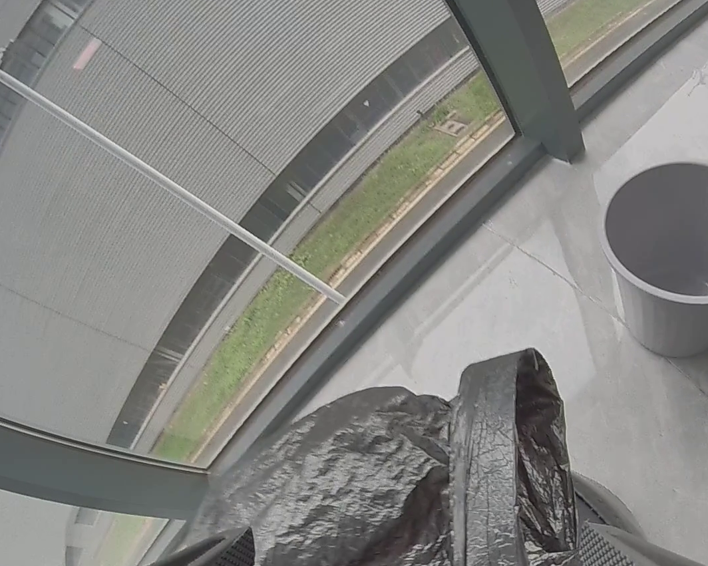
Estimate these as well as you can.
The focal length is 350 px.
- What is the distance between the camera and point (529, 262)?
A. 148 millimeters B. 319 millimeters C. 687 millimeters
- C. 687 millimeters
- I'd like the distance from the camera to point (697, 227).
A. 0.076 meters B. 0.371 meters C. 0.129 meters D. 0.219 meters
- B. 0.371 meters
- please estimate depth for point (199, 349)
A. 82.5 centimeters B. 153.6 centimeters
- A. 82.5 centimeters
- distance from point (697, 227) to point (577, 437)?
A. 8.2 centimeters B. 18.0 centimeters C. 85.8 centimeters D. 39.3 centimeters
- D. 39.3 centimeters
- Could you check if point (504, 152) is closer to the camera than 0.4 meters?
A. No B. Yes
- A. No
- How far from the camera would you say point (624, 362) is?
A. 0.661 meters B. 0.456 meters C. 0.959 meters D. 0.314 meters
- B. 0.456 meters
